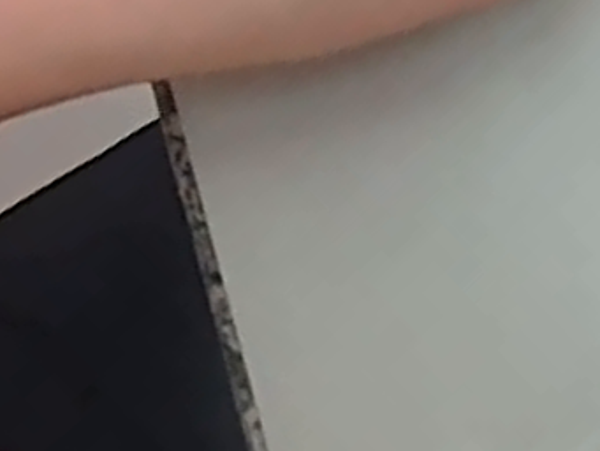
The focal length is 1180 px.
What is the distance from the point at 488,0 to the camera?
0.296 m

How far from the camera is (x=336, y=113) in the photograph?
1.084 feet

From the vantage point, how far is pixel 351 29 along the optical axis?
0.284m

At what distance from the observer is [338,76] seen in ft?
1.081

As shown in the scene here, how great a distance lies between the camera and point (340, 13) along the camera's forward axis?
0.277 meters

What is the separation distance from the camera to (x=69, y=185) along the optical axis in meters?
0.477

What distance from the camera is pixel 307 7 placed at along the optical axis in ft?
0.891

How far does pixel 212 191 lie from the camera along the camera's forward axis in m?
0.331
